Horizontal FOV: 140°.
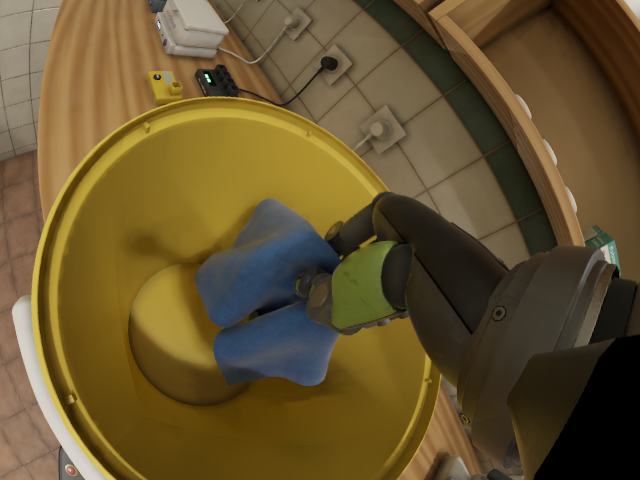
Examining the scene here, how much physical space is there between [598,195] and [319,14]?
784mm

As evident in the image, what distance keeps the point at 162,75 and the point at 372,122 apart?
1.586ft

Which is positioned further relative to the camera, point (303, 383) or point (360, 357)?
point (360, 357)

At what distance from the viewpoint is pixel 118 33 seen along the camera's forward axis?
0.370 m

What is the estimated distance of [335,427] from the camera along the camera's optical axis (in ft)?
0.609

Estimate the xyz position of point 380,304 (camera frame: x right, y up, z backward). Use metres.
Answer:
(0.022, -0.023, -0.090)

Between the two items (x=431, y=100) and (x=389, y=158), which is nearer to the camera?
(x=431, y=100)

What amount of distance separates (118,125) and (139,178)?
34.7cm

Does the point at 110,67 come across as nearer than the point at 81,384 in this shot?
No

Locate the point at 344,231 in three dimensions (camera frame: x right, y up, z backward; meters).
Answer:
(0.014, 0.005, -0.153)

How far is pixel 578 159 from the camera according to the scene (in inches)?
11.92

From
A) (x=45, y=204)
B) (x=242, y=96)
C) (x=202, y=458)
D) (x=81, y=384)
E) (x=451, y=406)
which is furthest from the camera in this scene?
(x=451, y=406)

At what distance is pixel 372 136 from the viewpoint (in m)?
0.542

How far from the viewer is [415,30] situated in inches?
16.33

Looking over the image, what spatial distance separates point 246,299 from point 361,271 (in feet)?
0.333

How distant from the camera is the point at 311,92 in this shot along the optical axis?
62.4 cm

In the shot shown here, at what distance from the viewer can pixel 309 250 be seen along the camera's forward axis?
0.155 meters

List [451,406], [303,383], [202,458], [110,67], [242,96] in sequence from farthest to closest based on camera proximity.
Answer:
[451,406] > [242,96] > [110,67] > [303,383] > [202,458]

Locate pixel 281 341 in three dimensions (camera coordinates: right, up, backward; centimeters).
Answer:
(-2.5, -6.6, -16.0)

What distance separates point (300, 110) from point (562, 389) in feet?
2.473

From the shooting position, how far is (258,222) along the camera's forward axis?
0.703ft

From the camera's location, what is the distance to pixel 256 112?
0.179m

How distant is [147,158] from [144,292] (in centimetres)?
23.0
